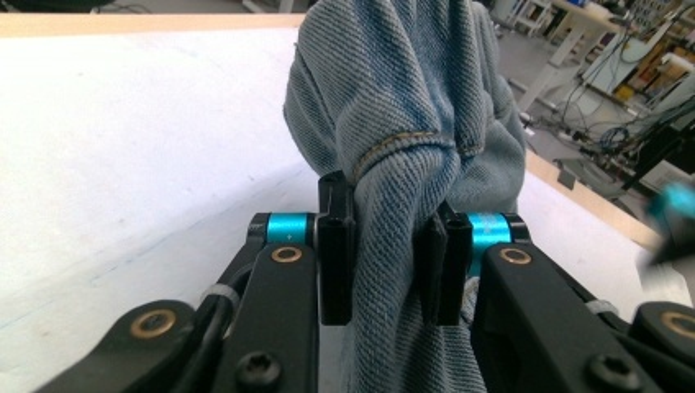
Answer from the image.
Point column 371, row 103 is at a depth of 0.087 m.
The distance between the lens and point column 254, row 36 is 0.389 m.
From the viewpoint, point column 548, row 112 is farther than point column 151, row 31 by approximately 2.599 m.
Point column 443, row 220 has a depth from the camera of 0.087 m.
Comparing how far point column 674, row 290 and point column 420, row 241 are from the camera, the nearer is point column 420, row 241.
